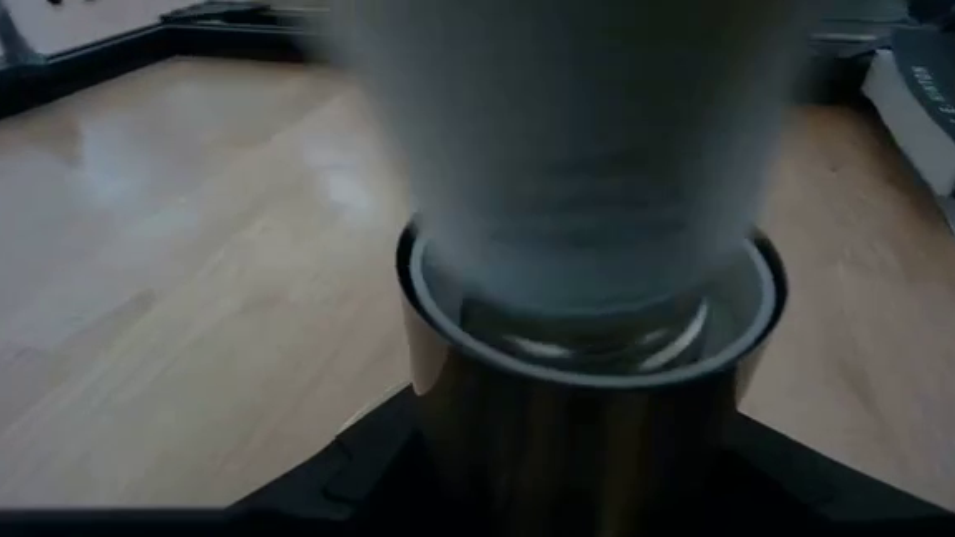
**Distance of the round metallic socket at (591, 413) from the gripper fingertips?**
53mm

